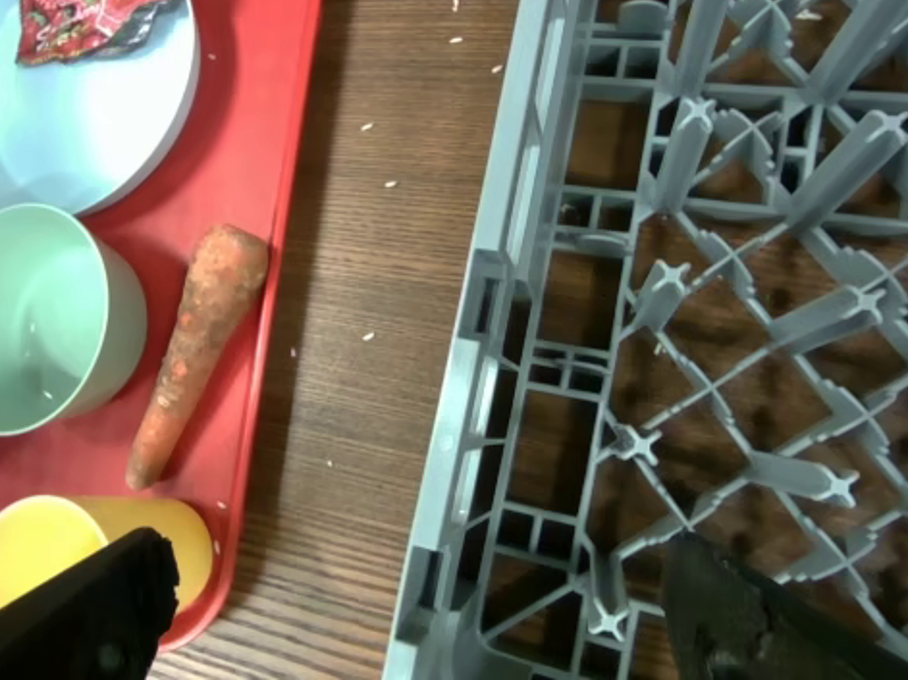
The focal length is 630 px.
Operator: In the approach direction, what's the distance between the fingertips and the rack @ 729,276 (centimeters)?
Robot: 18 centimeters
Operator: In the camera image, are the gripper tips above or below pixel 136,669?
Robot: above
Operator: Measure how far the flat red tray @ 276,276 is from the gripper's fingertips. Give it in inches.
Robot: 10 inches
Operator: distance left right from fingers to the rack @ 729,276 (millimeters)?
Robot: right by 132 millimeters
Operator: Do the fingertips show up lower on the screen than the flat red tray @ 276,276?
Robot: yes
